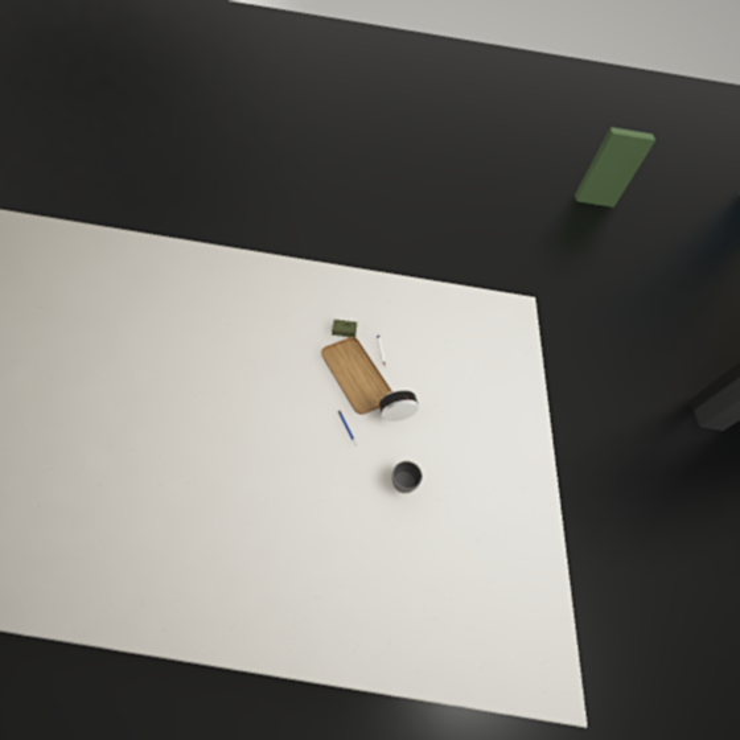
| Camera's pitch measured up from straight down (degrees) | 36° |
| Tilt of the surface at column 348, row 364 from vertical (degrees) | 90° |
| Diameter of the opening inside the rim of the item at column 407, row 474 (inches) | 2 inches |
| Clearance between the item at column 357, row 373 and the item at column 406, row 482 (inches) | 6 inches |
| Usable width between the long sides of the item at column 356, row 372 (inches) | 4 inches |
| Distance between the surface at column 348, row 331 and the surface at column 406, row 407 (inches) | 11 inches |
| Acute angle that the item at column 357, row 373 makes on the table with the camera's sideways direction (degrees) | 61° |
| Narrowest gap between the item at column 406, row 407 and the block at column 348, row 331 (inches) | 9 inches |
